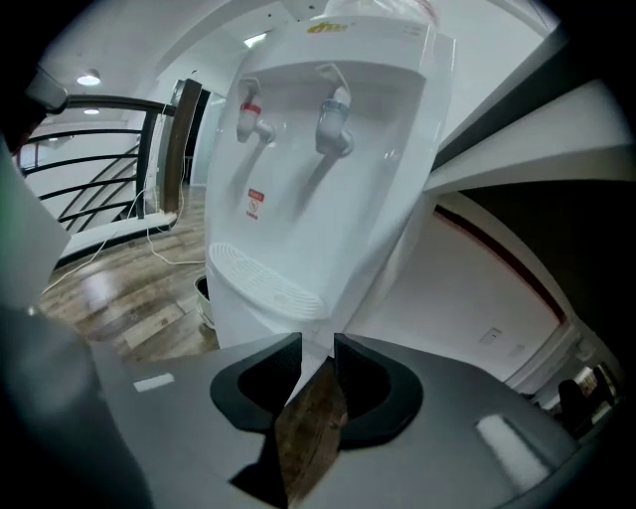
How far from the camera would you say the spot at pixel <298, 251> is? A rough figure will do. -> 20 cm.
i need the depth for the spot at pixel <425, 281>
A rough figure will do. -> 40 cm.
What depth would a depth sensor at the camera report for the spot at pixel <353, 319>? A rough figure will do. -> 17 cm.
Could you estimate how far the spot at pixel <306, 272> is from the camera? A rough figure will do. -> 20 cm.
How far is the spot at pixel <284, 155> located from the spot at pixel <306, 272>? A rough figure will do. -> 16 cm.
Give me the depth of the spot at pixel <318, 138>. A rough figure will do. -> 11 cm.
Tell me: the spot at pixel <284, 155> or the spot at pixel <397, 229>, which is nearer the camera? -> The spot at pixel <397, 229>.
